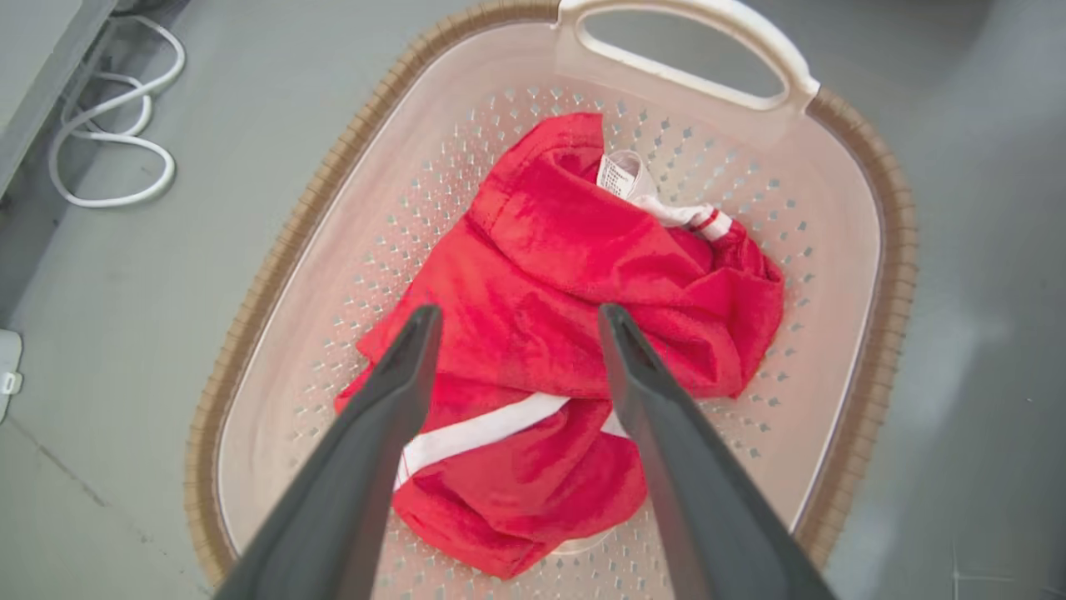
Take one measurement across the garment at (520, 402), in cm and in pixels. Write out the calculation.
Real span ≈ 23.0 cm
Endpoints: (419, 534), (671, 209)
Span in pixels = √((671 − 419)² + (534 − 209)²) = 411 px
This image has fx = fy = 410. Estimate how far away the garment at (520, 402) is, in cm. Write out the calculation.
Distance from the camera = focal length × real span ÷ span in pixels = 410 × 23.0 ÷ 411 = 22.9 cm
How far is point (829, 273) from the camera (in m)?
0.177
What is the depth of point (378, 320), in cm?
24.7
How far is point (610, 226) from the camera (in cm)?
22.7
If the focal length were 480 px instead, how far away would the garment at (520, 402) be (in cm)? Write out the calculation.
Distance from the camera = focal length × real span ÷ span in pixels = 480 × 23.0 ÷ 411 = 26.9 cm
